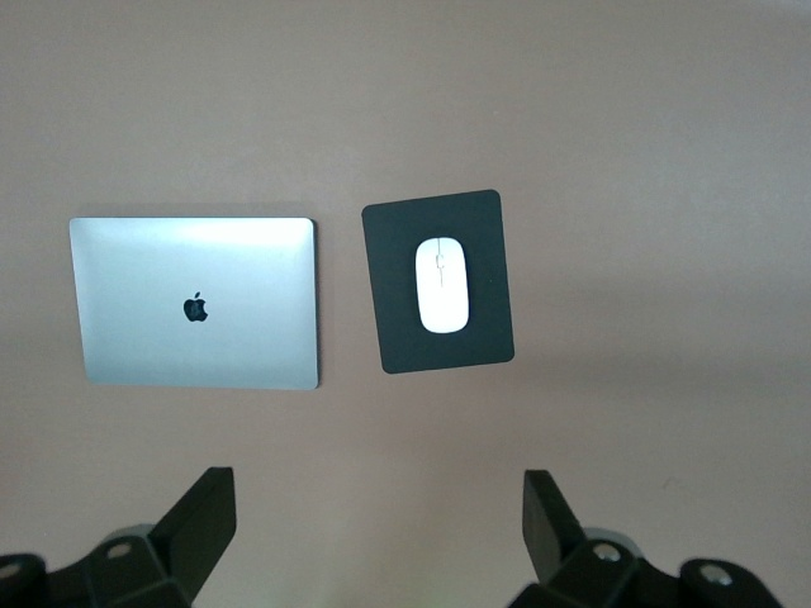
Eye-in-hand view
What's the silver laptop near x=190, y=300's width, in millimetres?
211 mm
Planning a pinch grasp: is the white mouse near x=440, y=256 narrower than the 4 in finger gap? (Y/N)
Y
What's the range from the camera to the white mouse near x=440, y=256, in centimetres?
57.1 cm
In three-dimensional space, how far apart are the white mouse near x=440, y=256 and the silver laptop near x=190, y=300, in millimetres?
313 mm
